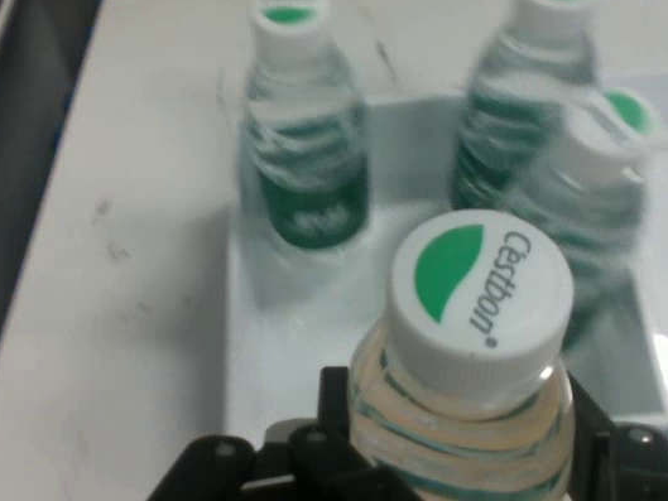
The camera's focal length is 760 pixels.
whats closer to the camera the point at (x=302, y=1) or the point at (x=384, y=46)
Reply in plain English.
Looking at the point at (x=302, y=1) and the point at (x=384, y=46), what sits nearer the lens is the point at (x=302, y=1).
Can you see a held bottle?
yes
